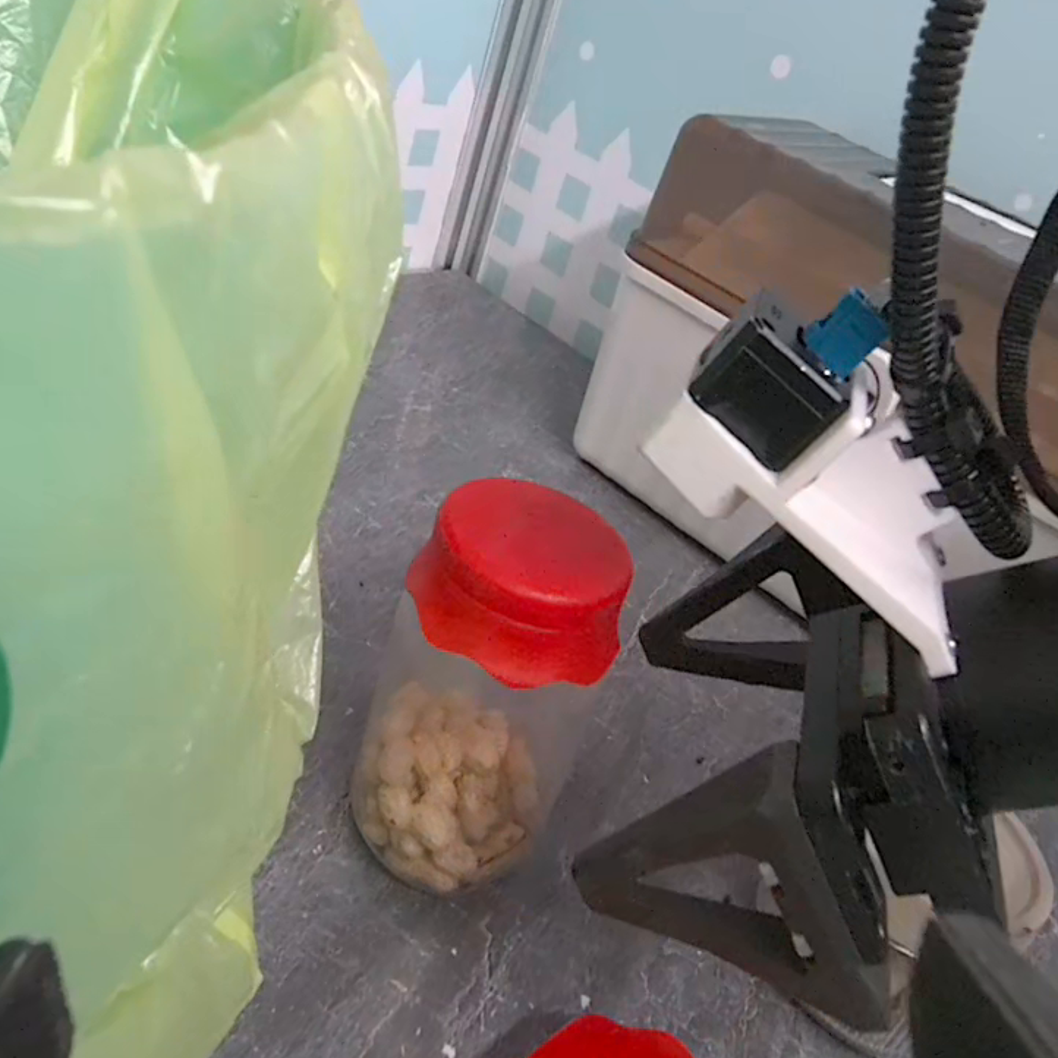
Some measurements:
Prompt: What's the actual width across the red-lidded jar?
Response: 6.9 centimeters

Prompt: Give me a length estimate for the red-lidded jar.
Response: 14.0 centimeters

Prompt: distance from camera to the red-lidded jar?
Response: 29.2 centimeters

